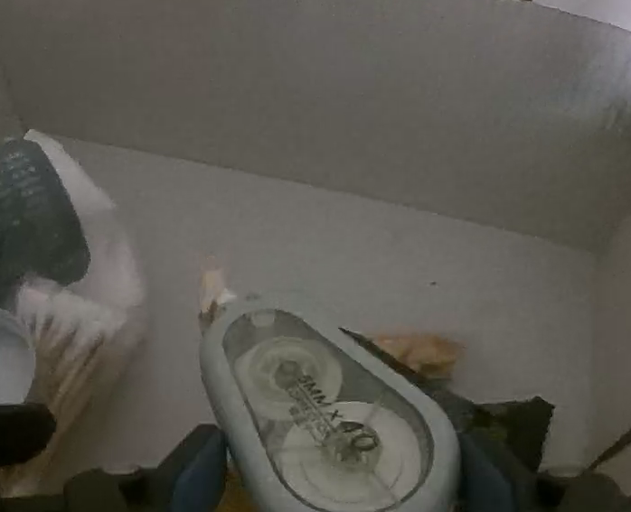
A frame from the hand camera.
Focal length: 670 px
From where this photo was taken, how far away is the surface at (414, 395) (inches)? 5.7 inches
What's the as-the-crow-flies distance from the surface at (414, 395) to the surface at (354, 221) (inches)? 5.4 inches
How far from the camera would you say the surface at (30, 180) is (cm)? 20.6 centimeters
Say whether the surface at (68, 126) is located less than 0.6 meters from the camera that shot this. yes
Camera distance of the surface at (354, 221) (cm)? 27.5 centimeters
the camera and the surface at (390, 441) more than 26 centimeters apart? no
